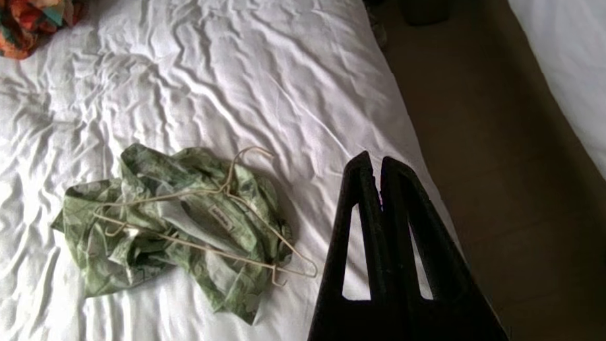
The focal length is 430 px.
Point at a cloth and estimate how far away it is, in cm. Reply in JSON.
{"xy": [121, 258], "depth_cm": 68.8}
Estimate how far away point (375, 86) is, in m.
0.85
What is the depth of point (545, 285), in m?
1.25
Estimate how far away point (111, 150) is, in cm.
84.8
